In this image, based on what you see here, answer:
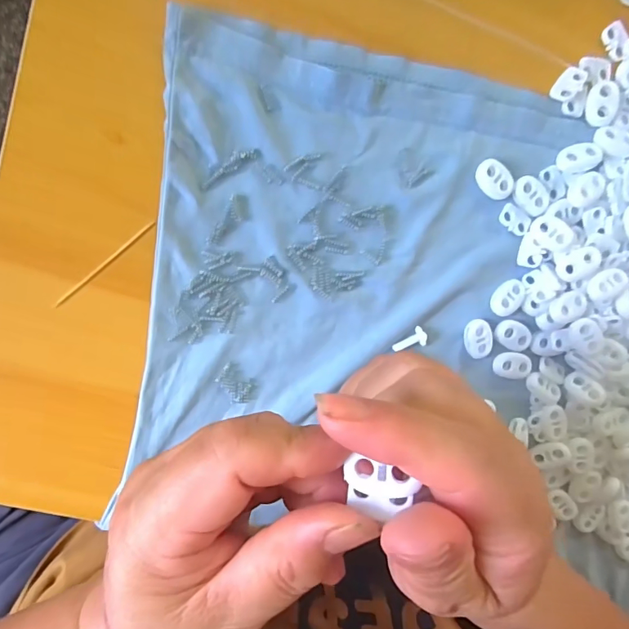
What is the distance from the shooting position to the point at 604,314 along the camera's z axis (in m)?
0.265

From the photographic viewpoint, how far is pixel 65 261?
0.712 feet

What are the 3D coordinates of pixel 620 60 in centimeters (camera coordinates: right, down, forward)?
(15.9, -13.1, 26.8)

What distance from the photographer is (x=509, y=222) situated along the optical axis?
0.861 feet

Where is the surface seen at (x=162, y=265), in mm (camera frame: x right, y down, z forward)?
(-74, -22, 223)

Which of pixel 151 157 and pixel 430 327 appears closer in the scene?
pixel 151 157

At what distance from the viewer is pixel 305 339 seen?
0.796 feet

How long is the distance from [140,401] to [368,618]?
15.1 cm

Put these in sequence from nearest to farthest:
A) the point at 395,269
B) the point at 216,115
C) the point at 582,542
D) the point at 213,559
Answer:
the point at 213,559, the point at 216,115, the point at 395,269, the point at 582,542

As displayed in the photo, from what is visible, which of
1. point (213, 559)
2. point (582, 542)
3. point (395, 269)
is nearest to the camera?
point (213, 559)

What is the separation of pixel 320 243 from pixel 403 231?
1.74 inches

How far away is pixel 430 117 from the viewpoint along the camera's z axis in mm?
249

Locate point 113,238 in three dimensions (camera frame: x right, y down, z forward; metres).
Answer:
(-0.097, -0.035, 0.221)

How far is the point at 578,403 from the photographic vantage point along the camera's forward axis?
0.265m

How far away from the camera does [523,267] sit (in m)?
0.264

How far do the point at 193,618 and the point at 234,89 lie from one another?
0.216 metres

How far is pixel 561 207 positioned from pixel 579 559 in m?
0.218

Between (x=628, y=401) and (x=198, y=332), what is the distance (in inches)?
9.49

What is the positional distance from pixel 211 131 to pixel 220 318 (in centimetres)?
8.7

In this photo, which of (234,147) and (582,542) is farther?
(582,542)

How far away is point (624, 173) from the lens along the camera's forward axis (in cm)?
26.3

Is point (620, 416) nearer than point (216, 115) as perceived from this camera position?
No

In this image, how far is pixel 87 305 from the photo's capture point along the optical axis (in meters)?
0.220
